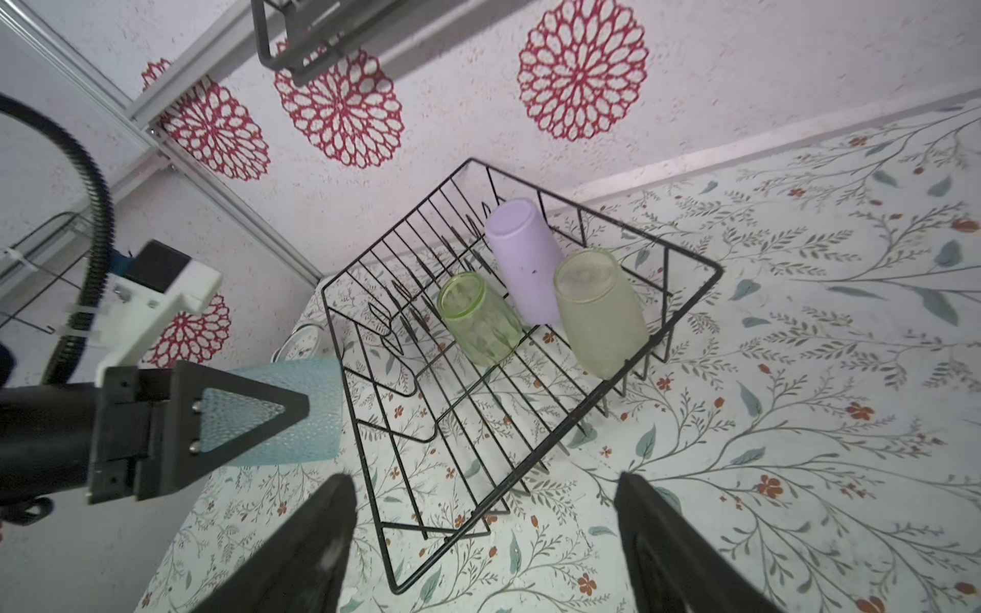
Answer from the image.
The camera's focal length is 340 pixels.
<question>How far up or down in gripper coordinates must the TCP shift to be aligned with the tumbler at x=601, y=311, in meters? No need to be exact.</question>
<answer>0.05 meters down.</answer>
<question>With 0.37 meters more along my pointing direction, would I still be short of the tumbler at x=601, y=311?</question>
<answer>No.</answer>
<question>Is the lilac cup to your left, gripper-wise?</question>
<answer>No.</answer>
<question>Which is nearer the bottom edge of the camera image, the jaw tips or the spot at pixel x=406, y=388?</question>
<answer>The jaw tips.</answer>
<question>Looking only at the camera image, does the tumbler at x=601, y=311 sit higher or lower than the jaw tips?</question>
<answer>Higher.</answer>
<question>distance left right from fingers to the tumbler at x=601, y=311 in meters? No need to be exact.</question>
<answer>0.10 meters to the right.</answer>
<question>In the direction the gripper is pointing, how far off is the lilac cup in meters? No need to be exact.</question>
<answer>0.28 meters.</answer>
